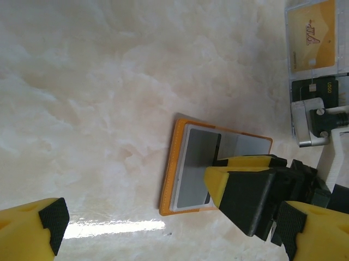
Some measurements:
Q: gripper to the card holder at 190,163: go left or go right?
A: right
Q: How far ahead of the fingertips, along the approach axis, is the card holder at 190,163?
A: 12.7cm
